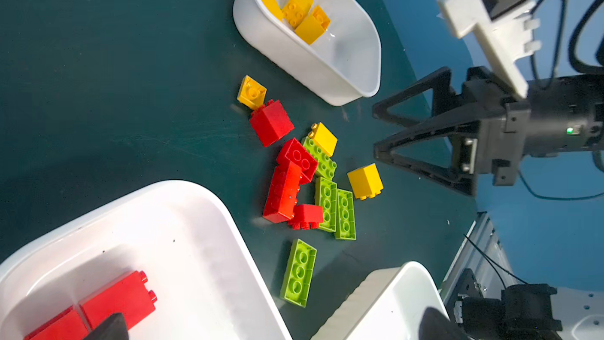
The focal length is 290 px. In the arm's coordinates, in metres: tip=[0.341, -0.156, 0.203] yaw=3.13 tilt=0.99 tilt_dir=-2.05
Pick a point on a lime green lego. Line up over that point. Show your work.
Lime green lego: at (346, 224)
Where the gripper would land: (150, 291)
Error right in the picture ≈ 0.252 m
Error up in the picture ≈ 0.069 m
Picture right, in the arm's axes = (cos(yaw), sin(yaw)) = (cos(3.13), sin(3.13)) = (-1.000, 0.012)
Picture up, in the arm's axes = (-sin(yaw), cos(yaw)) = (-0.012, -1.000)
Move = error right · picture right + error up · picture up = 0.252 · (-1.000, 0.012) + 0.069 · (-0.012, -1.000) = (-0.253, -0.066) m
New position = tip + move = (0.341, -0.156) + (-0.253, -0.066) = (0.088, -0.222) m
Length of the move = √((-0.253)² + (-0.066)²) = 0.261 m
Already lined up (within 0.02 m)? 0.261 ≥ 0.02, so no
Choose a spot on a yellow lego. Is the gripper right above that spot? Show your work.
Yellow lego: at (366, 182)
Where the gripper would land: (150, 291)
Error right in the picture ≈ 0.285 m
Error up in the picture ≈ 0.124 m
Picture right, in the arm's axes = (cos(yaw), sin(yaw)) = (cos(3.13), sin(3.13)) = (-1.000, 0.012)
Picture up, in the arm's axes = (-sin(yaw), cos(yaw)) = (-0.012, -1.000)
Move = error right · picture right + error up · picture up = 0.285 · (-1.000, 0.012) + 0.124 · (-0.012, -1.000) = (-0.286, -0.121) m
New position = tip + move = (0.341, -0.156) + (-0.286, -0.121) = (0.055, -0.277) m
Length of the move = √((-0.286)² + (-0.121)²) = 0.311 m
Lined up (within 0.02 m)? 0.311 ≥ 0.02, so no
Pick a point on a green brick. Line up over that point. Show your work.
Green brick: at (303, 252)
Where the gripper would land: (150, 291)
Error right in the picture ≈ 0.173 m
Error up in the picture ≈ 0.032 m
Picture right, in the arm's axes = (cos(yaw), sin(yaw)) = (cos(3.13), sin(3.13)) = (-1.000, 0.012)
Picture up, in the arm's axes = (-sin(yaw), cos(yaw)) = (-0.012, -1.000)
Move = error right · picture right + error up · picture up = 0.173 · (-1.000, 0.012) + 0.032 · (-0.012, -1.000) = (-0.173, -0.030) m
New position = tip + move = (0.341, -0.156) + (-0.173, -0.030) = (0.168, -0.186) m
Length of the move = √((-0.173)² + (-0.030)²) = 0.176 m
Already lined up (within 0.02 m)? 0.176 ≥ 0.02, so no
